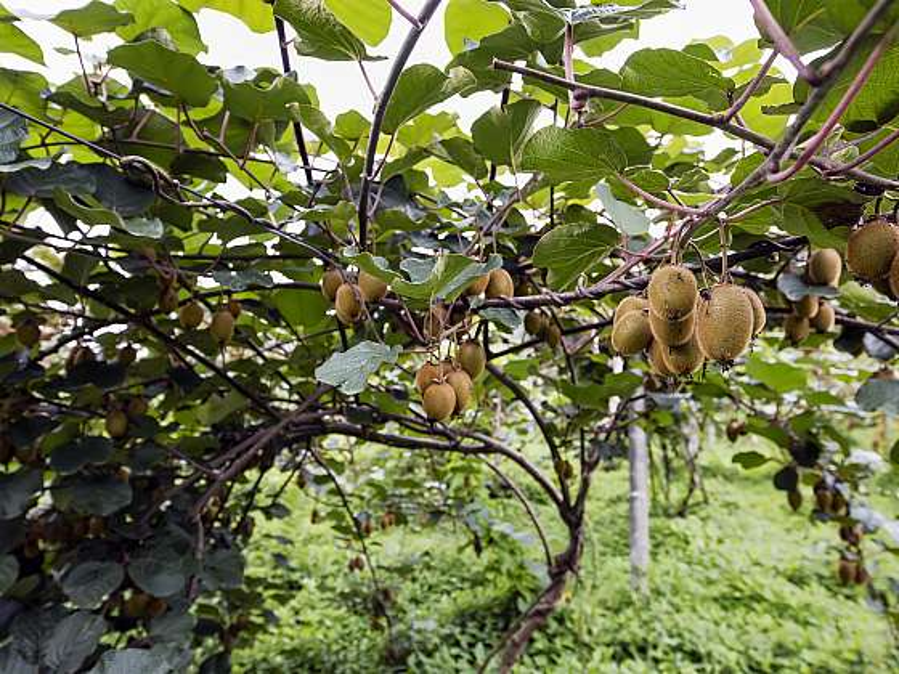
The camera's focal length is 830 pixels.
To pick up the fuzzy brown kiwi at 724,323, how wide is it across? about 4.7cm
To grasp the hanging kiwi fruit at 872,249, what opening width is needed? about 5.2cm
Need to know how long the cluster of kiwi fruit at 686,323 is before moving on. about 13.1cm
Quick one: depth of the hanging kiwi fruit at 872,249? about 70.6cm
Distance from camera: which is greater, the cluster of kiwi fruit at 686,323 or the green leaf at 166,71? the green leaf
